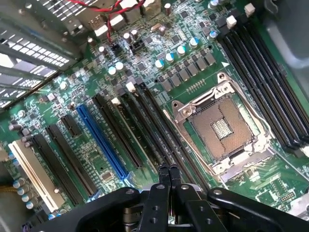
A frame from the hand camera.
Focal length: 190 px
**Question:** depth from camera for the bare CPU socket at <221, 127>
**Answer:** That's 0.201 m.

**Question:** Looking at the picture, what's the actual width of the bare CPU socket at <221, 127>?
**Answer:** 0.047 m wide.

